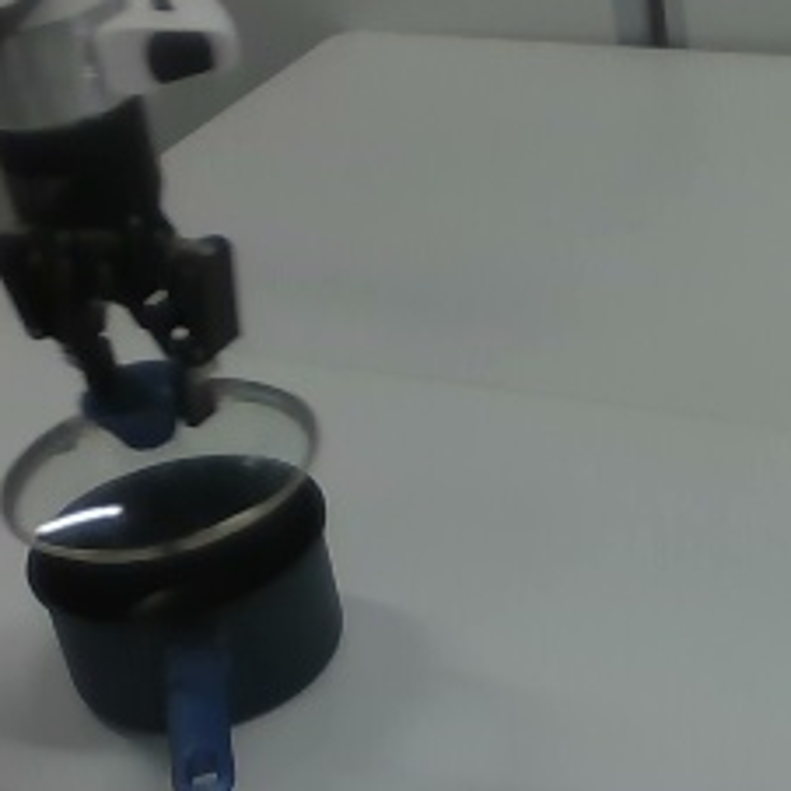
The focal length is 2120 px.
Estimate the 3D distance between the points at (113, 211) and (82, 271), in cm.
5.8
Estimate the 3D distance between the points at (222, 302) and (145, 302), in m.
0.039
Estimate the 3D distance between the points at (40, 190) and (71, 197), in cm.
1.6
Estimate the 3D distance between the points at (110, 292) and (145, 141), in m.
0.084
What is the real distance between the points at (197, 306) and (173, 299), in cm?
3.3
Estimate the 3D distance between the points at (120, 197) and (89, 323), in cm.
11.0
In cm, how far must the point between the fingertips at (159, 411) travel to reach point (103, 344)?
4.6
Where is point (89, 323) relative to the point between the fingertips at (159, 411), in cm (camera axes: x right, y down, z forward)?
-3.5, -4.6, -0.8
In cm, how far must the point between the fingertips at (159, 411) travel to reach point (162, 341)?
6.1
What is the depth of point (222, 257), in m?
1.048
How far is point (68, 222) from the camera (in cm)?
102.4
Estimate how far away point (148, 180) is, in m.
1.038
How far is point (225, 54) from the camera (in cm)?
101.3
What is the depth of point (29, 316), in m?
1.110
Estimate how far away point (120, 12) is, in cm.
99.6
